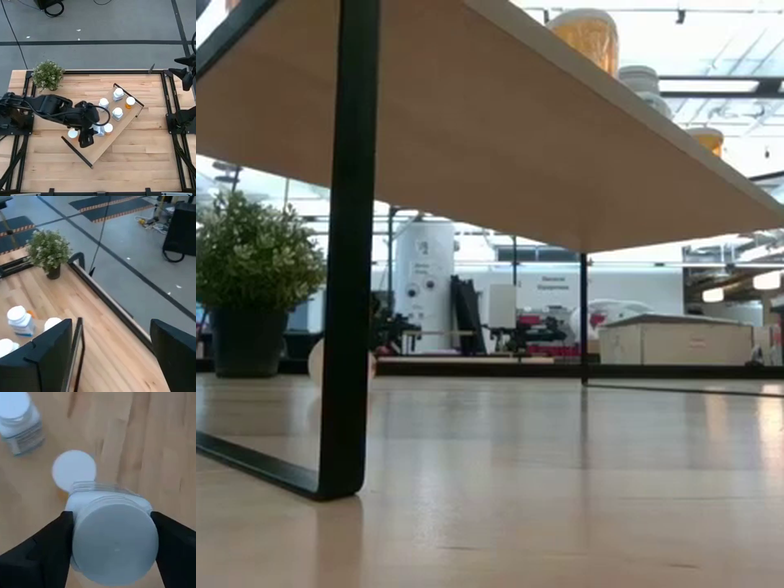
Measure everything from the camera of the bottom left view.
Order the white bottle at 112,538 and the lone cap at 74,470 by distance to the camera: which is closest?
white bottle
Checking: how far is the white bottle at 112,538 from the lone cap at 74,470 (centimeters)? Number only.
13.1
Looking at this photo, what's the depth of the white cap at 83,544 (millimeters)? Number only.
90
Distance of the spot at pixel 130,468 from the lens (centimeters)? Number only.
45.6
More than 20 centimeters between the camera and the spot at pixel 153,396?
Yes
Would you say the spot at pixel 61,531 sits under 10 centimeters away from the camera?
Yes
